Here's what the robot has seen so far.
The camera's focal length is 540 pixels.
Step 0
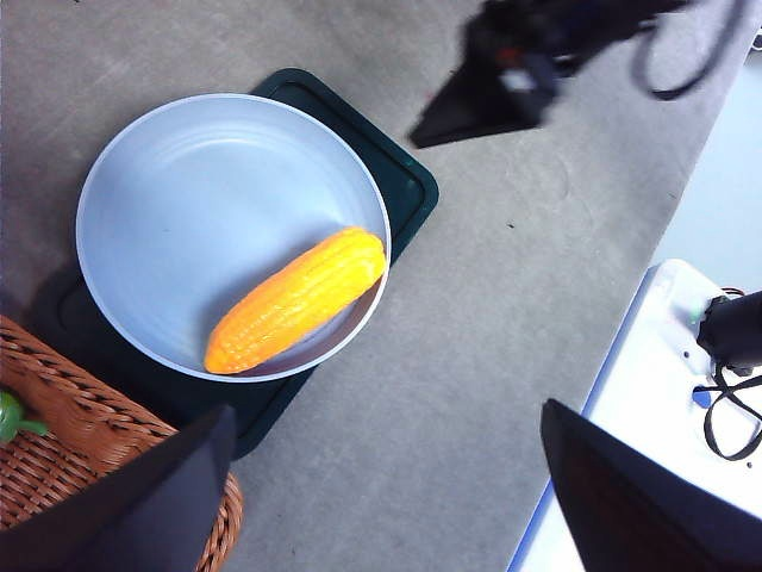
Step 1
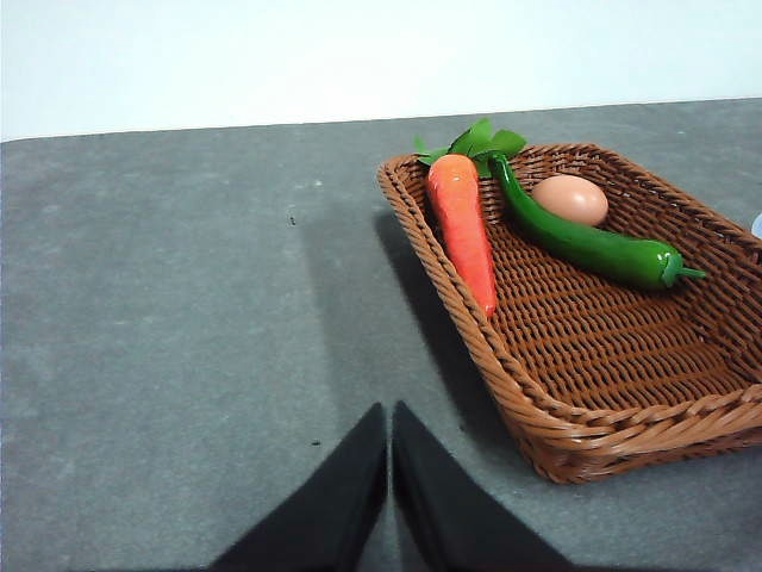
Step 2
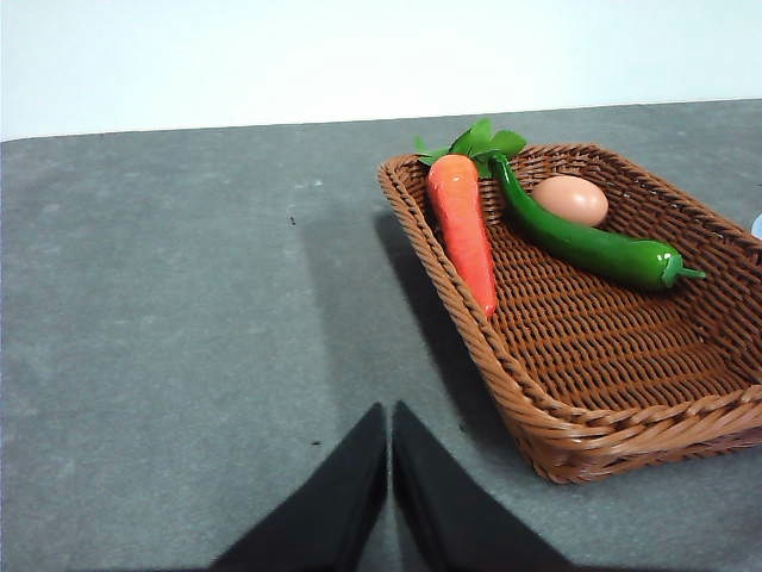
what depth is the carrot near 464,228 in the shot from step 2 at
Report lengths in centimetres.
35.9
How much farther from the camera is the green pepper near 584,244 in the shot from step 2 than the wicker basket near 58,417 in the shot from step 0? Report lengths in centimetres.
7.4
